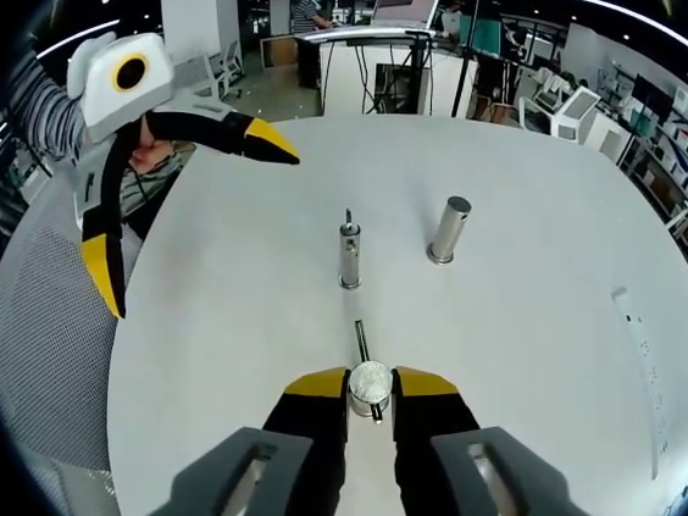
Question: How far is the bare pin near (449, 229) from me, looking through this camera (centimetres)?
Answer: About 19.6 cm

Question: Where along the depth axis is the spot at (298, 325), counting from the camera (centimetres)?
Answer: About 19.3 cm

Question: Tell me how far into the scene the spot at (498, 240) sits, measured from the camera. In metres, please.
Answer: About 0.243 m

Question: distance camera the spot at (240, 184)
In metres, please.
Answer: About 0.306 m

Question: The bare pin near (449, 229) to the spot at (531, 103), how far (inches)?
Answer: About 80.9 in

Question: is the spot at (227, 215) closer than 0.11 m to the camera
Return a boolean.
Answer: False

